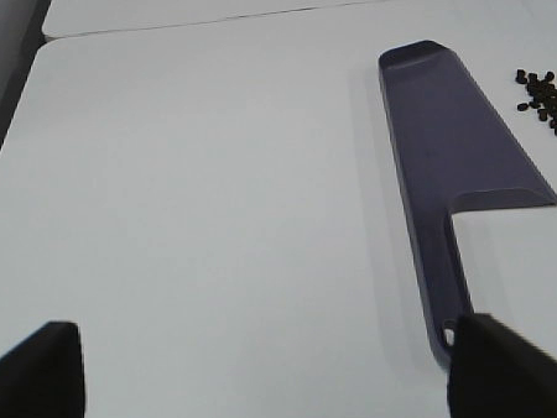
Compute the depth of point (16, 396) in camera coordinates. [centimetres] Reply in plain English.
Point (16, 396) appears at a camera distance of 9.0cm.
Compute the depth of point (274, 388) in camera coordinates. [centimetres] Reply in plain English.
Point (274, 388) appears at a camera distance of 38.5cm.
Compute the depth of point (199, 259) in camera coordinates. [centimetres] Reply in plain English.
Point (199, 259) appears at a camera distance of 45.9cm.
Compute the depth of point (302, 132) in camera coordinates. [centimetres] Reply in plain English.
Point (302, 132) appears at a camera distance of 54.9cm.
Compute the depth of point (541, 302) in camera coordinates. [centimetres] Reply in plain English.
Point (541, 302) appears at a camera distance of 41.7cm.
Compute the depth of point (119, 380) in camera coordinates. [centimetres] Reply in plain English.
Point (119, 380) appears at a camera distance of 39.7cm.
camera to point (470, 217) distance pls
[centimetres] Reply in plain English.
The camera depth at point (470, 217) is 47.6cm.
